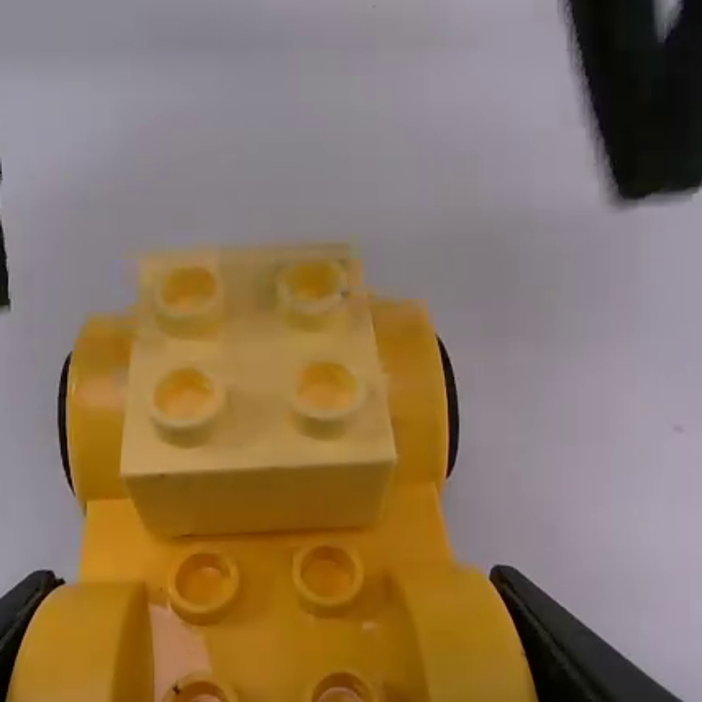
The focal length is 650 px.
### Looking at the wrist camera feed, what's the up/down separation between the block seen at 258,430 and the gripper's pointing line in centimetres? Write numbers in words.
Up: three centimetres

